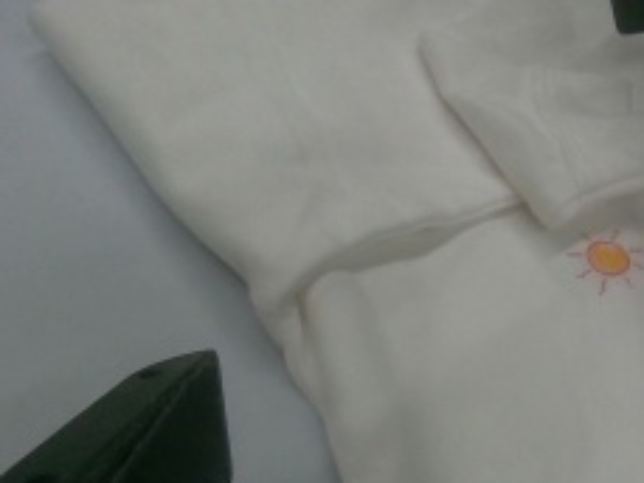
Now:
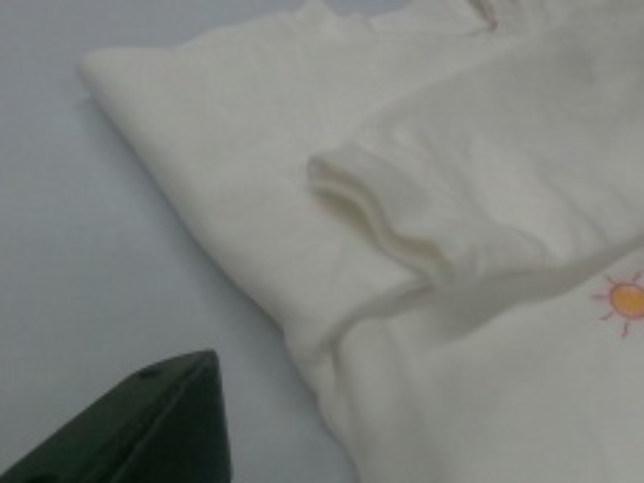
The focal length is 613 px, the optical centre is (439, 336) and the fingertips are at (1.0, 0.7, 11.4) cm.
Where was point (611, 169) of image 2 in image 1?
[590, 126]
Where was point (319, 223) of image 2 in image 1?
[284, 172]
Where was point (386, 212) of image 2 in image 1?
[356, 161]
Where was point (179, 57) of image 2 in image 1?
[137, 7]
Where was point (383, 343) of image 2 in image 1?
[353, 297]
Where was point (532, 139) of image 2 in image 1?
[509, 94]
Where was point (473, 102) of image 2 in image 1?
[449, 55]
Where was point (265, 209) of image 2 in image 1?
[229, 159]
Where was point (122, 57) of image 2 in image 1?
[77, 7]
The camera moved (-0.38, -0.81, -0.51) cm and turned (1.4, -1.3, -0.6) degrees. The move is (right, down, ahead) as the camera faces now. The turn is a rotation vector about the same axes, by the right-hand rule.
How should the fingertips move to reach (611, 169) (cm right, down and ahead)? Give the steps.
Match in image 1: (590, 126)
Lens distortion: small
With the camera's turn undone = (590, 126) rotated by (-1.4, 1.3, 0.6) degrees = (606, 143)
Parallax in y = 143 - 169 = -26 px
Pixels from centre = 143 - 336 = -193 px
Depth = (focal length * move down - pixels from centre * move ahead) / parallax = (613 * (-0.81) - (-193) * (-0.51)) / (-26) = (-496.53 - 98.43) / (-26) = -594.96 / (-26) = 22.9 cm
Right of the camera = (x - centre x) * depth / focal length = (611 - 439) * 22.9 / 613 = 6.4 cm
Down from the camera = (y - centre y) * depth / focal length = (169 - 336) * 22.9 / 613 = -6.2 cm
From the fingertips = (right, down, depth) - fingertips = (6.4, -6.2, 22.9) - (1.0, 0.7, 11.4) = (5.4, -6.9, 11.5) cm
Between the fingers? no
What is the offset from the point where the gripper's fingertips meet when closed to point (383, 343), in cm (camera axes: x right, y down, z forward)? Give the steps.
Match in image 1: (353, 297)
Lens distortion: small
With the camera's turn undone = (353, 297) rotated by (-1.4, 1.3, 0.6) degrees = (368, 311)
Parallax in y = 311 - 343 = -32 px
Pixels from centre = 311 - 336 = -25 px
Depth = (focal length * move down - pixels from centre * move ahead) / parallax = (613 * (-0.81) - (-25) * (-0.51)) / (-32) = (-496.53 - 12.75) / (-32) = -509.28 / (-32) = 15.9 cm
Right of the camera = (x - centre x) * depth / focal length = (383 - 439) * 15.9 / 613 = -1.5 cm
Down from the camera = (y - centre y) * depth / focal length = (343 - 336) * 15.9 / 613 = 0.2 cm
From the fingertips = (right, down, depth) - fingertips = (-1.5, 0.2, 15.9) - (1.0, 0.7, 11.4) = (-2.5, -0.5, 4.5) cm
Between the fingers? no
